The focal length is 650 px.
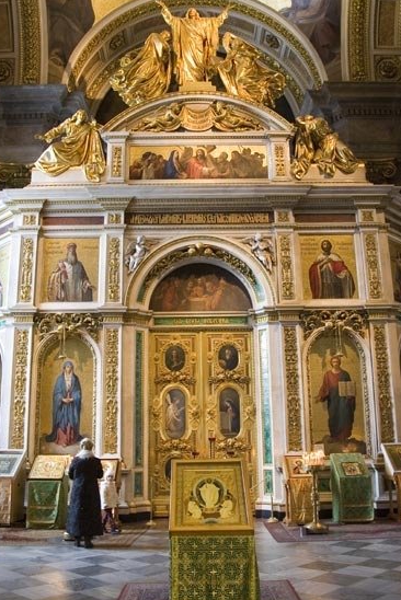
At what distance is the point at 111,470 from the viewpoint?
11966mm

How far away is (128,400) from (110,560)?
4.45 meters

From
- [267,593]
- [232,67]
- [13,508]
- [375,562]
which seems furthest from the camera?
[232,67]

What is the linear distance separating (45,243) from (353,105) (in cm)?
899

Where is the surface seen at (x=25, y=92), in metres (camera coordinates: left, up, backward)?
(4.50, 5.34, -16.55)

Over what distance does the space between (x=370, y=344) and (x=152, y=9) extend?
12.2 meters

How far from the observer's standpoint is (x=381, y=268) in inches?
536

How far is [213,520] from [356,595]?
83.4 inches

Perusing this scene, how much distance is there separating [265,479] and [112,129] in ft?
26.4

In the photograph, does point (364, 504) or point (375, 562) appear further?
point (364, 504)

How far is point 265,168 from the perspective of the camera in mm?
14080

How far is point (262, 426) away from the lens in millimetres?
13255

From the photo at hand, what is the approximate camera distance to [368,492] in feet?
39.3

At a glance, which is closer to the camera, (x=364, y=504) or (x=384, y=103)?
(x=364, y=504)

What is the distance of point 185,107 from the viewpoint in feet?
47.6

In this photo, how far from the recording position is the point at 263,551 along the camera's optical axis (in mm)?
9134

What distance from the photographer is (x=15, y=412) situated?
1276 centimetres

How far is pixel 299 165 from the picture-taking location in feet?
46.1

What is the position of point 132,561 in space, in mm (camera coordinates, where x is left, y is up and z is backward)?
(889, -3385, -8554)

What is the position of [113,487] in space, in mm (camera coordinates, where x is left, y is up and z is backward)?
(1540, -3317, -11614)

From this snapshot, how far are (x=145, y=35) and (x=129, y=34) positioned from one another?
65cm

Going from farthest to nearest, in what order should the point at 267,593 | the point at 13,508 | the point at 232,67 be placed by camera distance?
the point at 232,67 → the point at 13,508 → the point at 267,593

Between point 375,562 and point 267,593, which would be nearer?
point 267,593
